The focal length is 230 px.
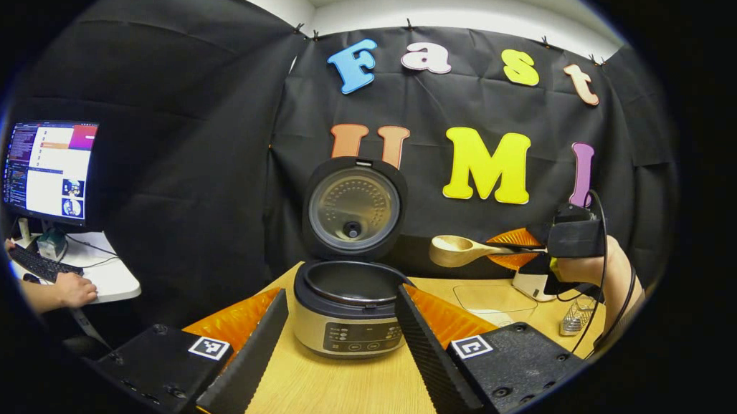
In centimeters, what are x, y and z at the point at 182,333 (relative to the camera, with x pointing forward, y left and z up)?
(5.7, 7.7, -6.5)

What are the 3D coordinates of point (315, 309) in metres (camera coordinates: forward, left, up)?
(0.270, 0.067, -0.156)

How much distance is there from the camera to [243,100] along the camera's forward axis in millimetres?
730

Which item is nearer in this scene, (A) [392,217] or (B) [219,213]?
(A) [392,217]

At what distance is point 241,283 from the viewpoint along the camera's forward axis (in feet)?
2.697

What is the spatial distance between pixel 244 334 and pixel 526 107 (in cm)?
102.7

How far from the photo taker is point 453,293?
638mm

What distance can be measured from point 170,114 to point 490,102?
116.7cm

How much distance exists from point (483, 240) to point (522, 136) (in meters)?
0.451

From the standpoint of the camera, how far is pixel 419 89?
77.7 cm

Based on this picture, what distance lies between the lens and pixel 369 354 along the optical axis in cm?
27.9

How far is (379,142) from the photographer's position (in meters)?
0.815

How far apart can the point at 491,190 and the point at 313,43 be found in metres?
1.232

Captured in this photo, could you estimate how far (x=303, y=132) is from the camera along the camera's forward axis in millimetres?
874

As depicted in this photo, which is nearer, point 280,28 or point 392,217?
point 392,217

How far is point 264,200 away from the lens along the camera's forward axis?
0.890 meters

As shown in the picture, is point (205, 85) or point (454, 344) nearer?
point (454, 344)

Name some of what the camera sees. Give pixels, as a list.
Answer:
- monitor (50,171)
